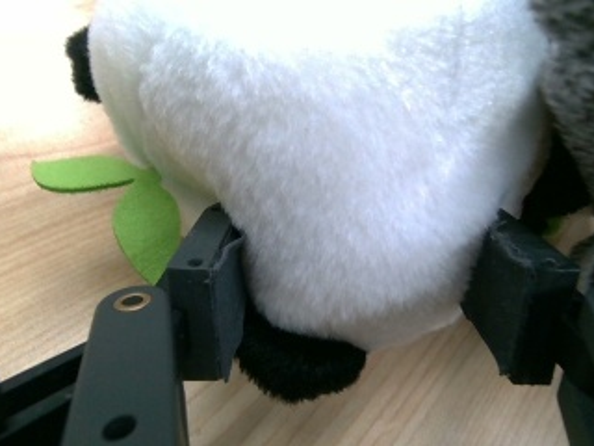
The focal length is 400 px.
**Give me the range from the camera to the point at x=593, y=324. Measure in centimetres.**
6.2 centimetres

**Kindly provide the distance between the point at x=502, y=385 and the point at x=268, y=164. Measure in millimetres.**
126 millimetres

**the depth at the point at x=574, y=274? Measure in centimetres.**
6.8 centimetres

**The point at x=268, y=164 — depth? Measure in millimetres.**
91 millimetres

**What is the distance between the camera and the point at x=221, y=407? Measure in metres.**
0.123 metres

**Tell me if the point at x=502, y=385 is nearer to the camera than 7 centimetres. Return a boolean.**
false

